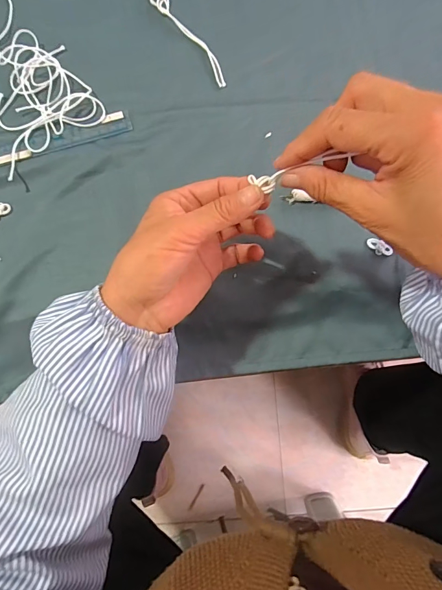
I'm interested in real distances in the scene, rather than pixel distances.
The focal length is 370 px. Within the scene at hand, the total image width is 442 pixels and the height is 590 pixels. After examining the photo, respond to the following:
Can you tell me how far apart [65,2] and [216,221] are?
0.39m

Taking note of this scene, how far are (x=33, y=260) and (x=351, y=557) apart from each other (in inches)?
13.86

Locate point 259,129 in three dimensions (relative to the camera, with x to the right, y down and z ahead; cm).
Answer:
(4.0, -17.3, 38.2)

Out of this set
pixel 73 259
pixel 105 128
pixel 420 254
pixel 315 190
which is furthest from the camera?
pixel 105 128

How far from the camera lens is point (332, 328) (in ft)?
1.15

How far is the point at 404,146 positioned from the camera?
0.18 metres

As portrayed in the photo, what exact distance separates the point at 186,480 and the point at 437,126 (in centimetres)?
79.4

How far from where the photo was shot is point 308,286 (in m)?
0.35

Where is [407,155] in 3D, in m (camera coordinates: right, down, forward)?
(0.090, -0.067, 0.177)

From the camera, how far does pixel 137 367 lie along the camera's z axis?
0.25 m

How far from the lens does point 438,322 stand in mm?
221

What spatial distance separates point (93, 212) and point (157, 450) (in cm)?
47.5

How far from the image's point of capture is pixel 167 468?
0.74 metres

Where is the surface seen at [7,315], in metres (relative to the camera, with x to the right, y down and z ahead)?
(-0.197, 0.019, 0.338)

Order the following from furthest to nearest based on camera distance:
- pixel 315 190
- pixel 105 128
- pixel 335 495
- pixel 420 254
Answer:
pixel 335 495 > pixel 105 128 > pixel 315 190 > pixel 420 254

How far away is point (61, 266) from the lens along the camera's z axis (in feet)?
1.15

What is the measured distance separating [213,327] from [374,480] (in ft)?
2.11

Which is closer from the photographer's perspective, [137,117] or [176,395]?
[137,117]

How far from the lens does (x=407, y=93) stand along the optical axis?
0.612ft

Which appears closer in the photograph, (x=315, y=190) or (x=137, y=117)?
(x=315, y=190)

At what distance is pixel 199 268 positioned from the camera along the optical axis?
29.0 cm

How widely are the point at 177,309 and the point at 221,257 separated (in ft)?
0.22
